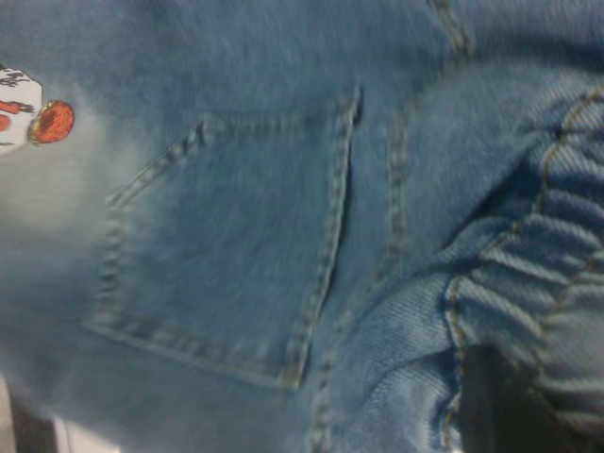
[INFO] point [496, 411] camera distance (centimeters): 9.6
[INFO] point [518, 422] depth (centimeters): 9.3
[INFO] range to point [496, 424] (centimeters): 9.3
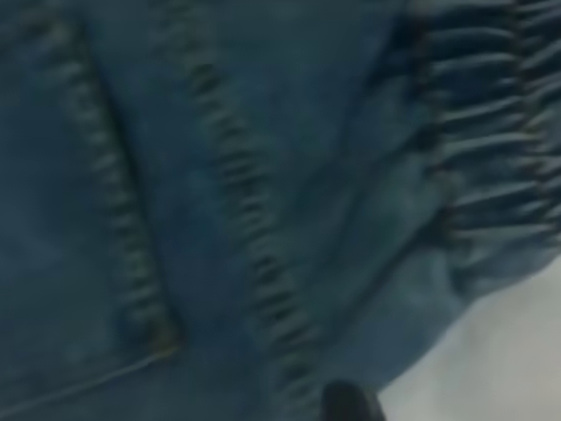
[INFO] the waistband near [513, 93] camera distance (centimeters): 22.2
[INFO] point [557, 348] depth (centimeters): 22.4
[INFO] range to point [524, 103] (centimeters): 22.1
